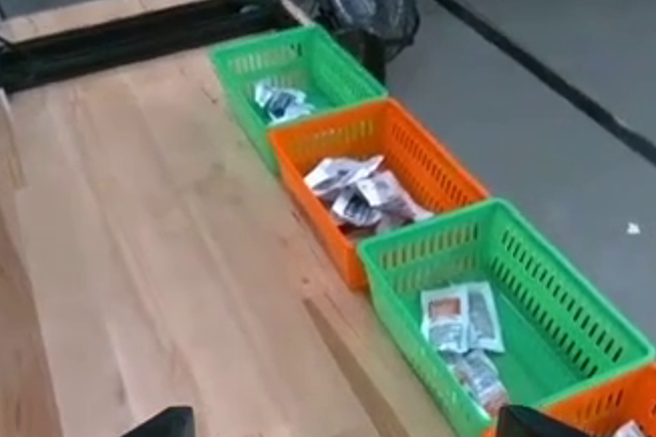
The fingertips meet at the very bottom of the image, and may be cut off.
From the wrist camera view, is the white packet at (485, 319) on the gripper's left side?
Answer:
no
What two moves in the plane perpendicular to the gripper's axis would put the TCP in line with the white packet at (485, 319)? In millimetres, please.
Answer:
Shift 117 millimetres to the right and 98 millimetres down.
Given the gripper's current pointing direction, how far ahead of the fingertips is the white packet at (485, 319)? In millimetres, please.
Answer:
311 millimetres in the pointing direction.
